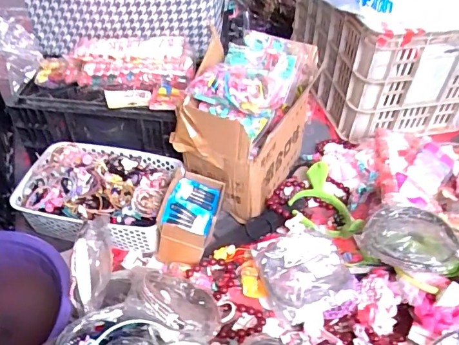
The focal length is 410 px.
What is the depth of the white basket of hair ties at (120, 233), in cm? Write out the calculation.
Opposite edges: (9, 203), (155, 225)
True size: about 29.4 cm
Apparent size = sqrt((155 - 9)^2 + (225 - 203)^2) = 148 px
Depth = focal length * true size / apparent size = 410 * 29.4 / 148 = 81.4 cm
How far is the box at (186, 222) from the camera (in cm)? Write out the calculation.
Opposite edges: (197, 174), (168, 263)
True size: about 17.5 cm
Apparent size = sqrt((197 - 168)^2 + (263 - 174)^2) = 94 px
Depth = focal length * true size / apparent size = 410 * 17.5 / 94 = 76.3 cm
